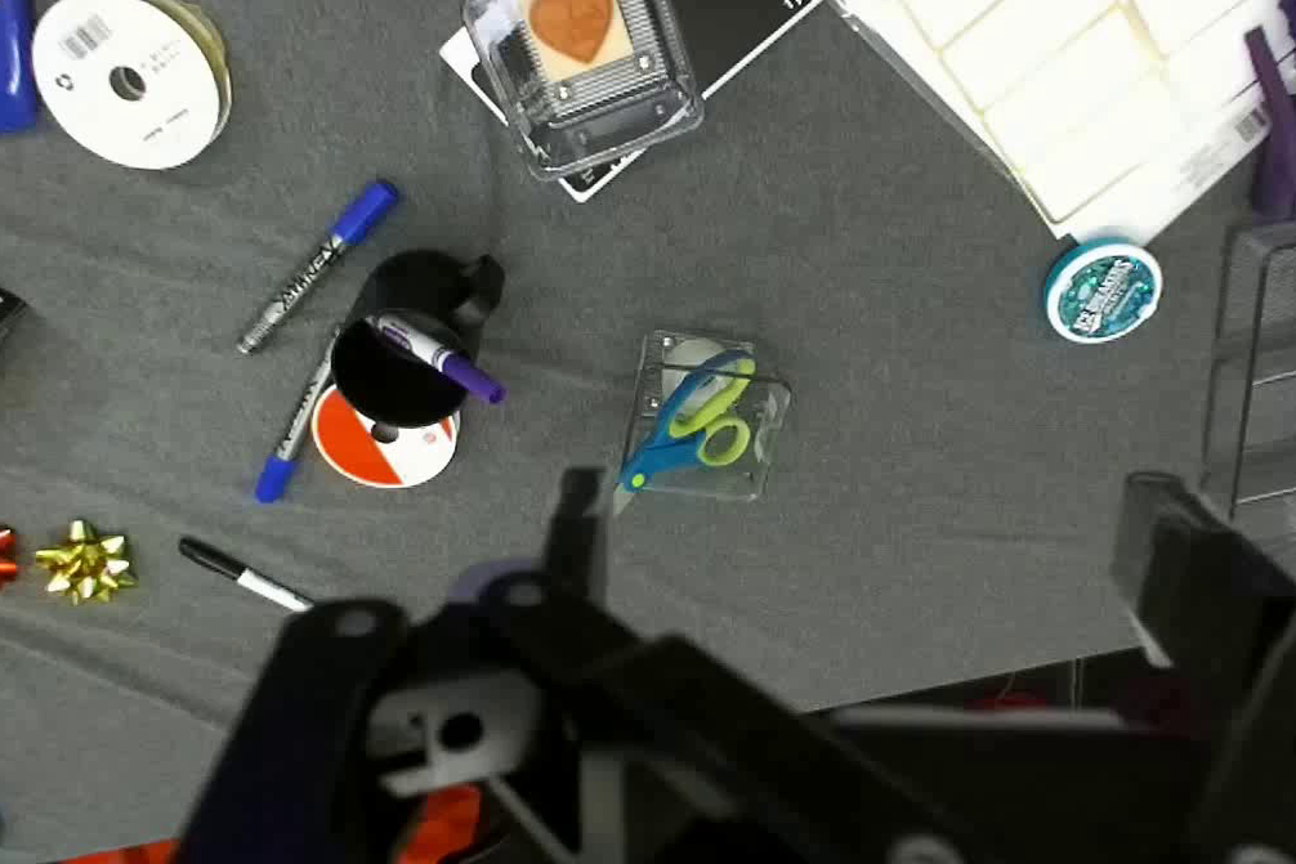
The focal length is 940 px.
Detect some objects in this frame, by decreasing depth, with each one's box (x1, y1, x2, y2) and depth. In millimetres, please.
black marker: [179, 537, 313, 612]; 737 mm
blue marker: [255, 327, 341, 503]; 694 mm
clear plastic container: [621, 330, 792, 501]; 680 mm
teal round container: [1042, 239, 1163, 344]; 672 mm
blue and green scissors: [615, 349, 756, 514]; 662 mm
blue marker: [237, 180, 401, 354]; 595 mm
black mug: [331, 251, 505, 429]; 566 mm
purple marker: [368, 315, 506, 404]; 560 mm

